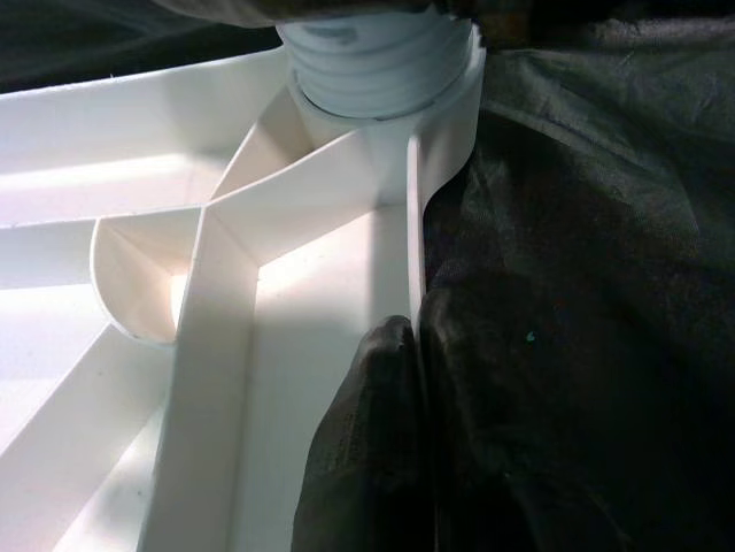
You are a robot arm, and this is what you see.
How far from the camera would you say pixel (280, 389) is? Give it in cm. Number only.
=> 13.0
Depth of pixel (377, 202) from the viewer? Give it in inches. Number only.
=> 5.8
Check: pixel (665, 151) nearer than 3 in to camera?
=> No
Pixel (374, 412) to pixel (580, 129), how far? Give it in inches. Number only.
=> 4.8
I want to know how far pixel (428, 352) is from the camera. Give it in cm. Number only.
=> 7.7
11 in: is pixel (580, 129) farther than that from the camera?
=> No
